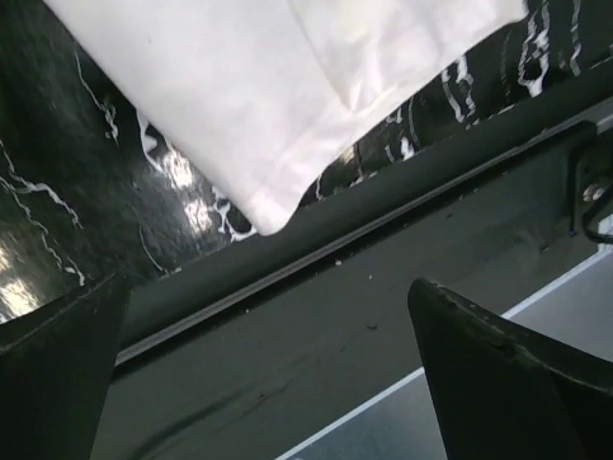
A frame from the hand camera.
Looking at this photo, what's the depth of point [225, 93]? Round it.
0.22m from the camera.
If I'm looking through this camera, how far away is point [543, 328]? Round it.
It's about 0.44m away.
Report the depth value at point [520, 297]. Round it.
The camera is 0.40m from point [520, 297].
